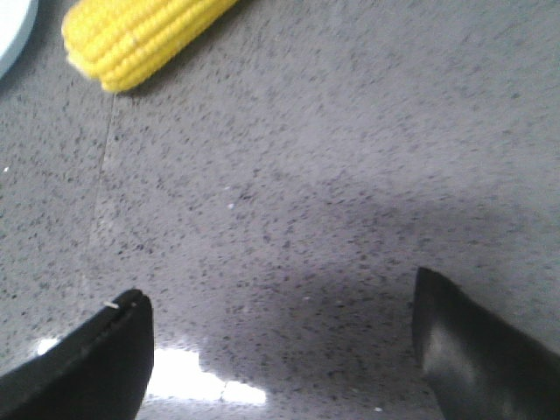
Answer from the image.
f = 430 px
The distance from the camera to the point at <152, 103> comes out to 25.7 cm.
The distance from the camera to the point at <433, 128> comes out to 25.0 cm.
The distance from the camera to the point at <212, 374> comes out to 21.8 cm.
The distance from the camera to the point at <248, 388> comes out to 21.7 cm.
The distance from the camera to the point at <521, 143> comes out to 24.6 cm.
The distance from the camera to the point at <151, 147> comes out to 25.0 cm.
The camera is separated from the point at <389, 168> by 24.4 cm.
